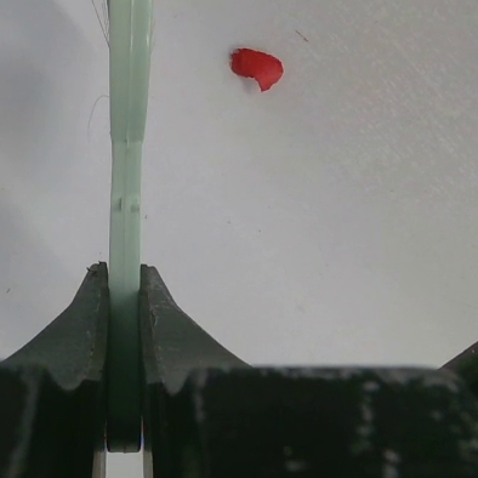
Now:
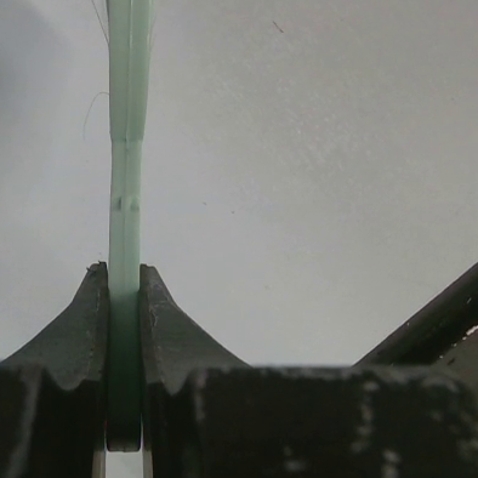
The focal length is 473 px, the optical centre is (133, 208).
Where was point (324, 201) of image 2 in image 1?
[362, 218]
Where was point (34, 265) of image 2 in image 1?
[62, 282]
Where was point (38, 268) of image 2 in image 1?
[65, 286]
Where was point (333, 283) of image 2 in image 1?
[375, 305]
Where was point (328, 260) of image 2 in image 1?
[368, 280]
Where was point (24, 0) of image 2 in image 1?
[42, 32]
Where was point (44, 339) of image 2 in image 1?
on the gripper
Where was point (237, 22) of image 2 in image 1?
[256, 34]
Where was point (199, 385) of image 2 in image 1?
on the gripper
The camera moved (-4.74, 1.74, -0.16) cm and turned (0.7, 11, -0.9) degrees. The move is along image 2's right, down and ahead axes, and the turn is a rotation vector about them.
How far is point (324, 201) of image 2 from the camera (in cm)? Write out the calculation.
Same point in image 1: (362, 218)
Lens distortion: small
Corrected for the turn = (362, 218) rotated by (-0.7, -11, 0.9) degrees = (258, 226)
Parallax in x = 258 - 324 = -66 px
Pixels from centre = 258 - 133 = 125 px
Depth = (focal length * move right - pixels from centre * move ahead) / parallax = (473 * (-4.74) - 125 * (-0.16)) / (-66) = (-2242.02 - (-20)) / (-66) = -2222.02 / (-66) = 33.7 cm
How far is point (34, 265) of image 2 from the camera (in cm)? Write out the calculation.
Same point in image 1: (62, 282)
Lens distortion: small
Corrected for the turn = (62, 282) rotated by (-0.7, -11, 0.9) degrees = (-36, 290)
Parallax in x = -36 - 34 = -70 px
Pixels from centre = -36 - 133 = -169 px
Depth = (focal length * move right - pixels from centre * move ahead) / parallax = (473 * (-4.74) - (-169) * (-0.16)) / (-70) = (-2242.02 - 27.04) / (-70) = -2269.06 / (-70) = 32.4 cm
